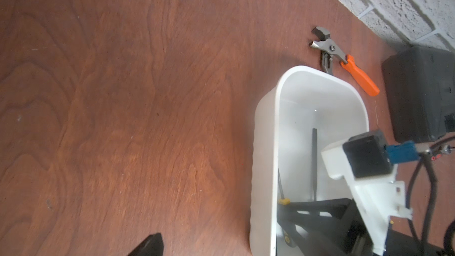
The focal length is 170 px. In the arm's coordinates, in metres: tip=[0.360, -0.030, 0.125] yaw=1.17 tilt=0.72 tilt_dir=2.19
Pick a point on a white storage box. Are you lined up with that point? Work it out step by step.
White storage box: pixel (310, 101)
Spot straight below the gripper: (196, 197)
Error right in the image ≈ 0.174 m
Error up in the image ≈ 0.129 m
Image right, in the arm's axes = (cos(yaw), sin(yaw)) = (cos(1.17), sin(1.17)) = (0.390, 0.921)
Image up, in the arm's axes = (-sin(yaw), cos(yaw)) = (-0.921, 0.390)
Move = error right × image right + error up × image up = 0.174 × (0.390, 0.921) + 0.129 × (-0.921, 0.390) = (-0.051, 0.211) m
New position = tip + move = (0.360, -0.030) + (-0.051, 0.211) = (0.309, 0.181) m
Length of the move = √((-0.051)² + 0.211²) = 0.217 m
Lined up (within 0.02 m)? 0.217 ≥ 0.02, so no
